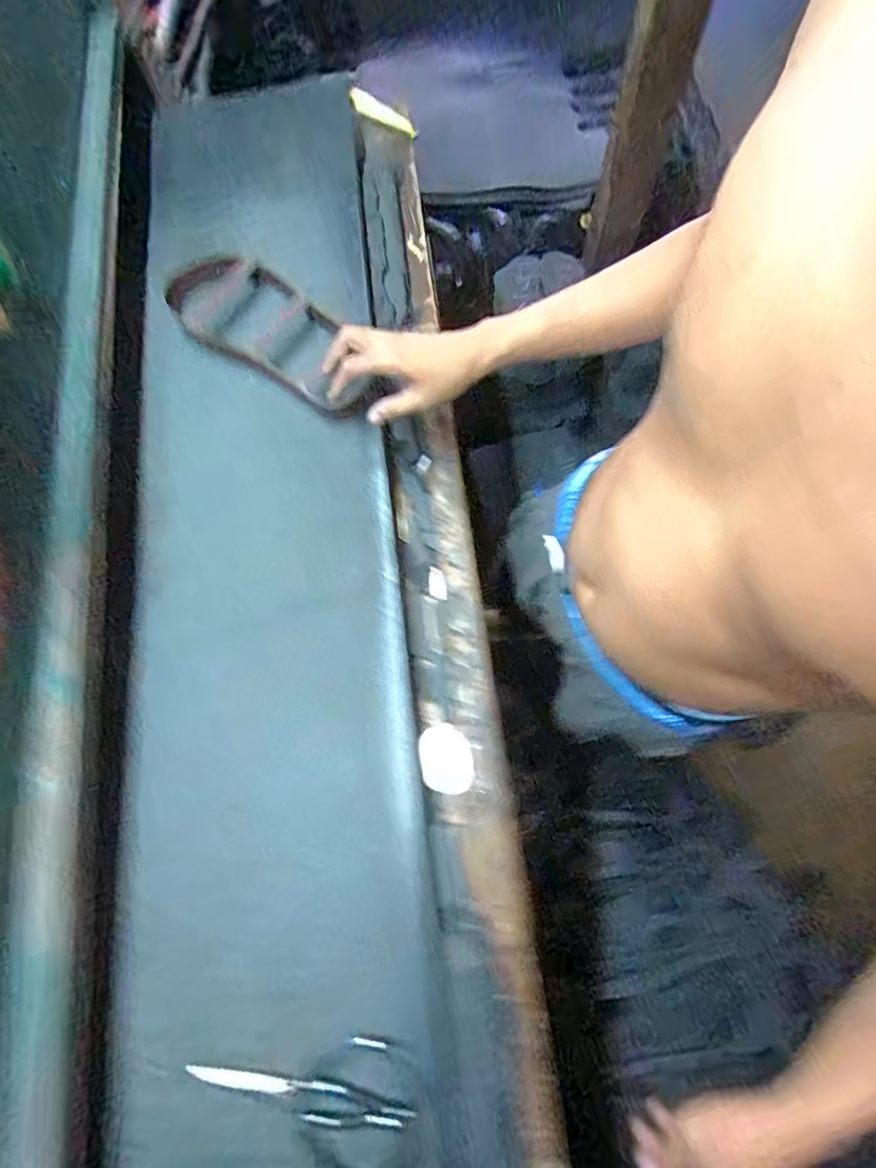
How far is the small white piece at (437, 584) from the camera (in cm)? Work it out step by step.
Endpoints: (436, 567), (438, 601)
True size: about 4.0 cm
Size in the image = sqrt((438 - 436)^2 + (601 - 567)^2) = 34 px
Focal length: about 520 px
Distance = focal length * true size / size in the image = 520 * 4.0 / 34 = 61.2 cm
